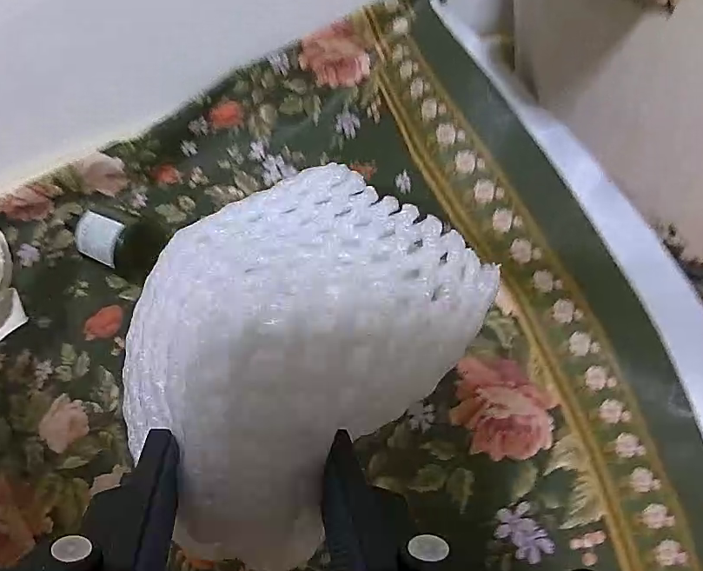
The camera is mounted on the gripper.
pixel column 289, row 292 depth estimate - 12.5 cm
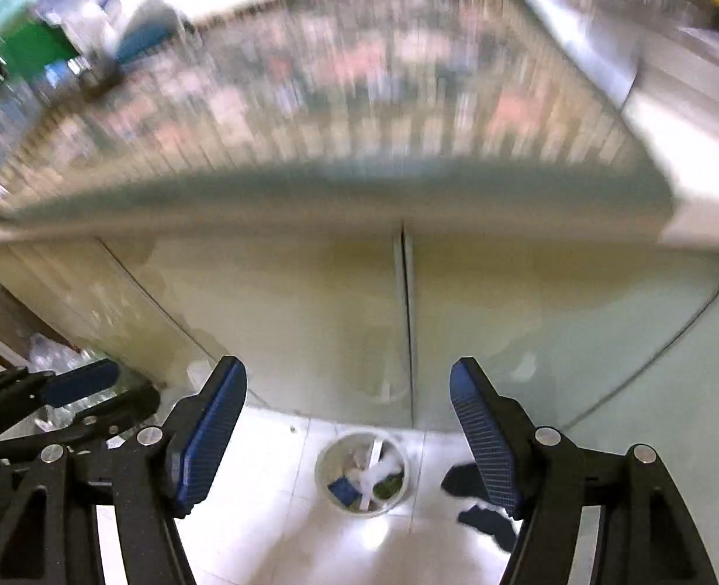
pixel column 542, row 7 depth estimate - 27.6 cm
